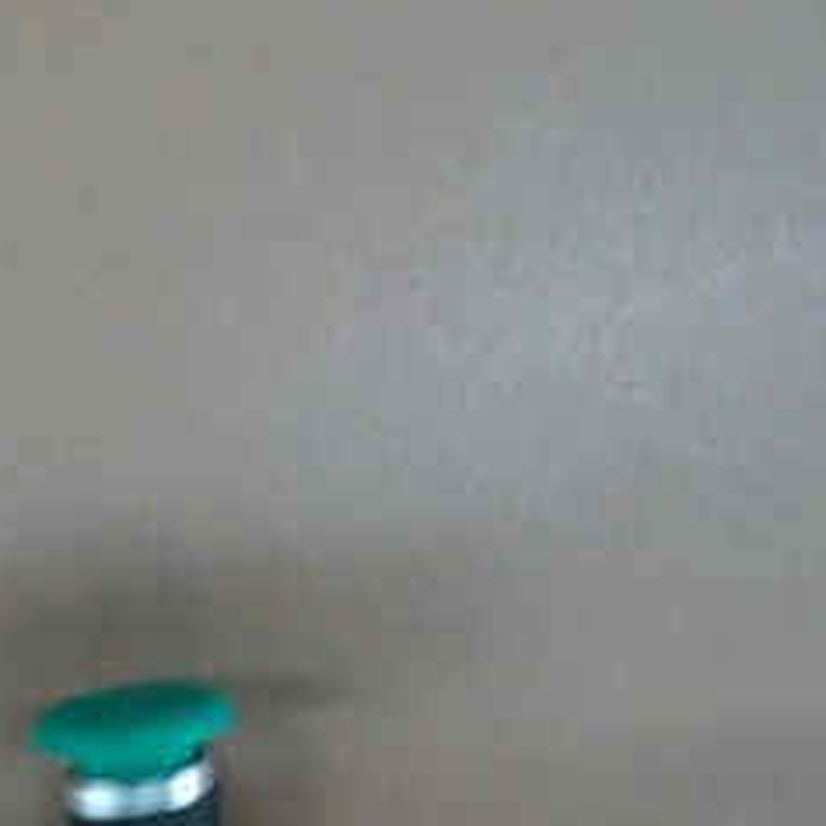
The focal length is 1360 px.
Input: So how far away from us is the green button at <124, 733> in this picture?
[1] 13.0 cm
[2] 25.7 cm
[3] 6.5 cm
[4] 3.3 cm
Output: 2
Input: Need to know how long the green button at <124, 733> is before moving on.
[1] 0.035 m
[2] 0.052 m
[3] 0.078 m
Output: 1
